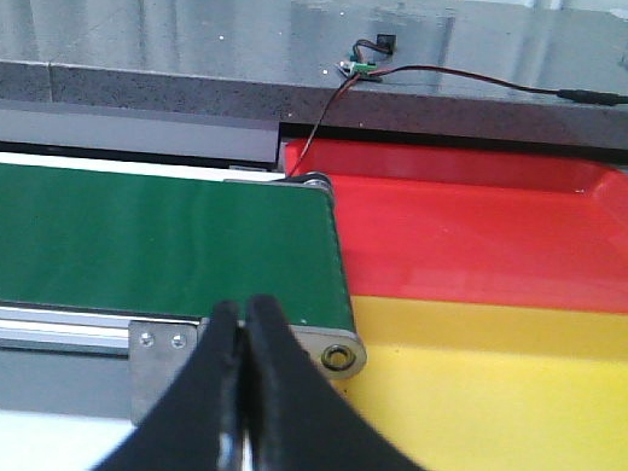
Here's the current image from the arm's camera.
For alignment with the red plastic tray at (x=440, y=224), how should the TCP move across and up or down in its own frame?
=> In the tool frame, pointing the fingers straight at the red plastic tray at (x=440, y=224) calls for a shift of 17.2 centimetres to the right and 14.9 centimetres down.
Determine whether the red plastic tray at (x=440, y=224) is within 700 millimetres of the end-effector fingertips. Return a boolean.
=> true
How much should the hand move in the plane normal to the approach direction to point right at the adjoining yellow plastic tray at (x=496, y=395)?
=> It's 14.5 centimetres to the right and 16.6 centimetres down.
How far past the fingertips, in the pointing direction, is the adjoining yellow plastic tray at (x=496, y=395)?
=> Close to 18.5 centimetres.
